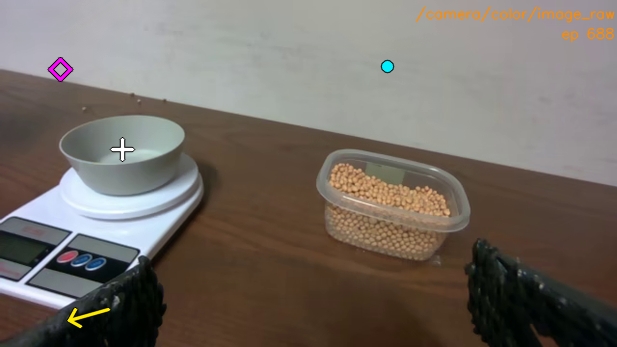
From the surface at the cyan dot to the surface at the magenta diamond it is 70.0 cm.
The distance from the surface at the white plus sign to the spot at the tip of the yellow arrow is 36.7 cm.
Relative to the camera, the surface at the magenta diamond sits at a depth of 68.4 cm.
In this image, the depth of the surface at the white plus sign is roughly 38.4 cm.
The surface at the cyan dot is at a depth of 55.0 cm.
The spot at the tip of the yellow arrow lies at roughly 6.6 cm from the camera.
